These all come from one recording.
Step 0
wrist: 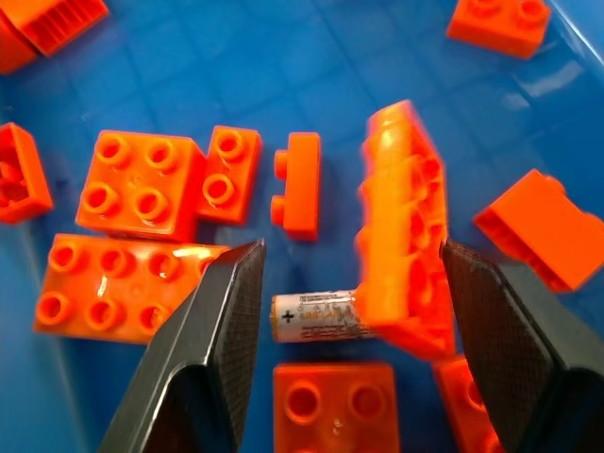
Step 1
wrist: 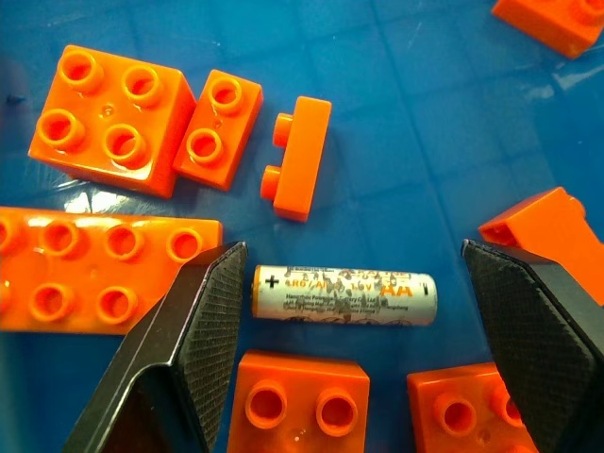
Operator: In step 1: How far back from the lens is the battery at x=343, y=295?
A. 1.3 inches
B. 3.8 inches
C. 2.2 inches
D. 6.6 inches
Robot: B
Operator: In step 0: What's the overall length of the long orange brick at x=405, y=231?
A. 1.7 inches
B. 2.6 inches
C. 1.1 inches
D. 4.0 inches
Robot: B
